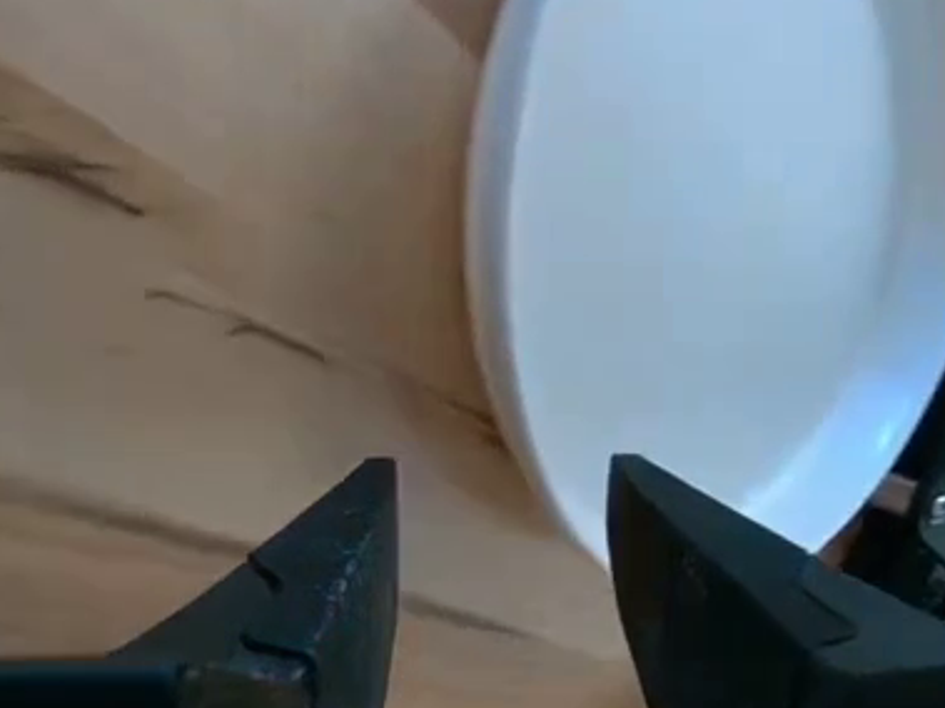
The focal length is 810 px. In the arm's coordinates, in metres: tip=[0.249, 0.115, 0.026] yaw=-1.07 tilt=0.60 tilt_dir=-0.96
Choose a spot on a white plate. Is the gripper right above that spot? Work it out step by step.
White plate: pixel (751, 228)
Where the gripper would land: (365, 399)
Gap right in the image: about 0.108 m
Gap up in the image: about 0.021 m
Image right, in the arm's axes = (cos(yaw), sin(yaw)) = (cos(-1.07), sin(-1.07)) = (0.480, -0.877)
Image up, in the arm's axes = (-sin(yaw), cos(yaw)) = (0.877, 0.480)
Move = gap right * image right + gap up * image up = 0.108 * (0.480, -0.877) + 0.021 * (0.877, 0.480) = (0.070, -0.085) m
New position = tip + move = (0.249, 0.115) + (0.070, -0.085) = (0.319, 0.030) m
Distance to move = sqrt(0.070^2 + (-0.085)^2) = 0.110 m
Lined up (within 0.02 m)? 0.110 >= 0.02, so no
